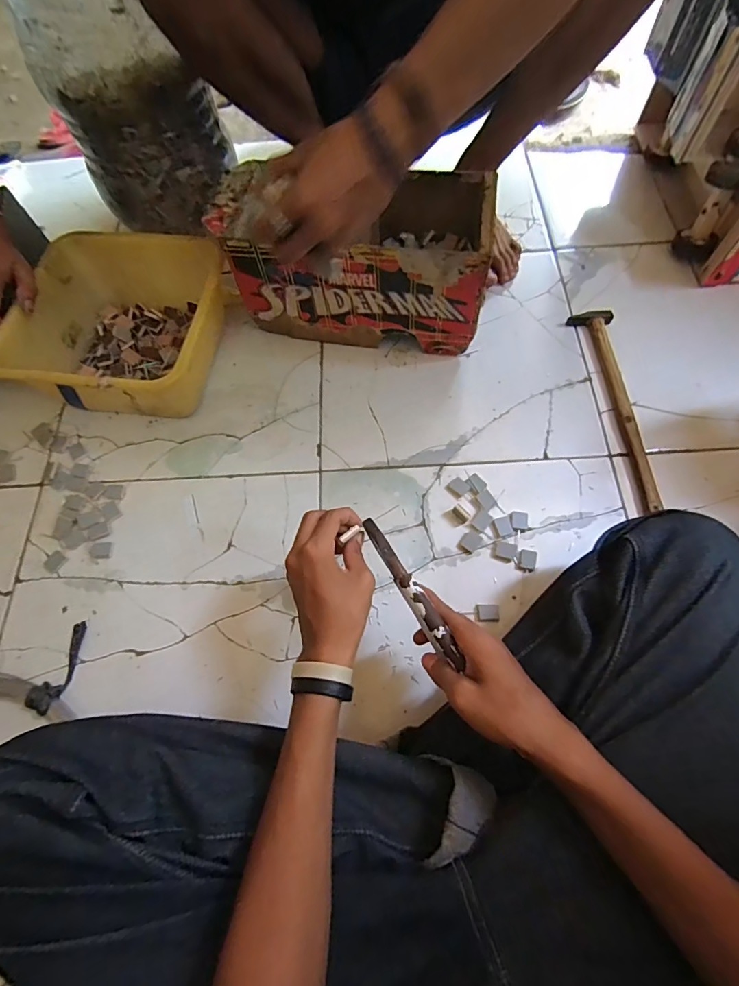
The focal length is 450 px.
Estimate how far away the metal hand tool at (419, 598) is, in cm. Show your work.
Edge pixels: (364, 520), (463, 673)
Actual size parallel to the image plane ≈ 17.2 cm
Apparent size = √((463 − 364)² + (673 − 520)²) = 182 px
Distance from the camera = focal length × actual size / apparent size = 450 × 17.2 / 182 = 42.5 cm
